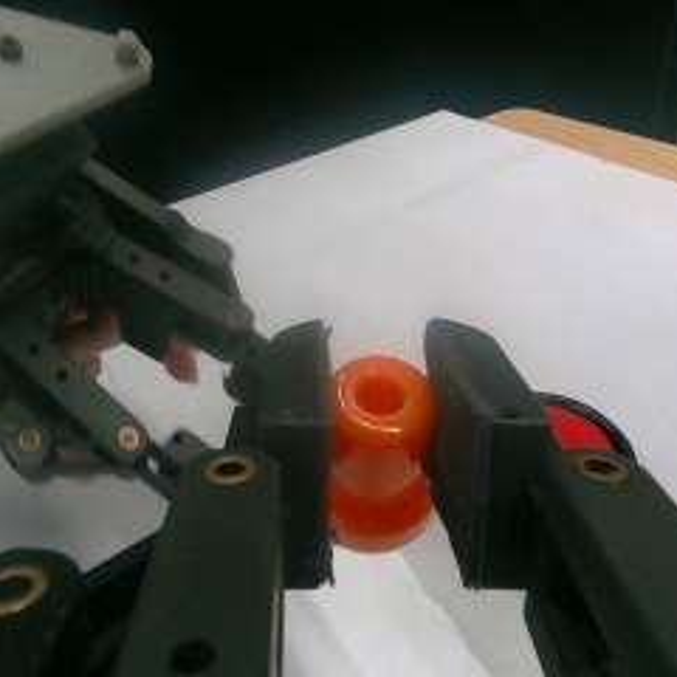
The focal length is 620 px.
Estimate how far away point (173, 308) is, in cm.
17.1
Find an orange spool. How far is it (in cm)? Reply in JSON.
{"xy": [385, 401], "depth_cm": 9.7}
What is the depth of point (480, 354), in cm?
9.3
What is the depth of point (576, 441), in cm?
23.8
